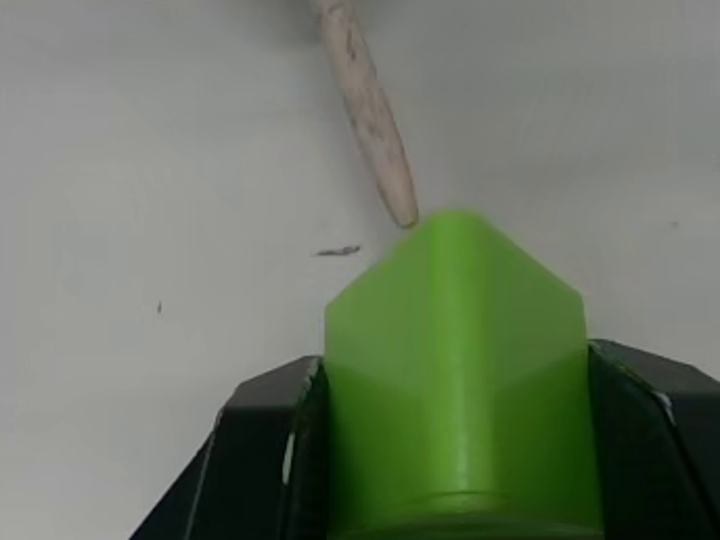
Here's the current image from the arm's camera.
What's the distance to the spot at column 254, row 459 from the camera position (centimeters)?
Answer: 7.1 cm.
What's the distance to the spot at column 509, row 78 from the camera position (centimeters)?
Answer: 12.1 cm.
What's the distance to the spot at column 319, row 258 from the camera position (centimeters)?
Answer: 10.9 cm.
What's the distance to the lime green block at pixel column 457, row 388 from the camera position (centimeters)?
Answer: 7.6 cm.
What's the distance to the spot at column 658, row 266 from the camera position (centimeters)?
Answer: 10.7 cm.
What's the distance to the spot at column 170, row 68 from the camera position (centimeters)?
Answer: 12.7 cm.
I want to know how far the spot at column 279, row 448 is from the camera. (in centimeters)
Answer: 7.2 cm.
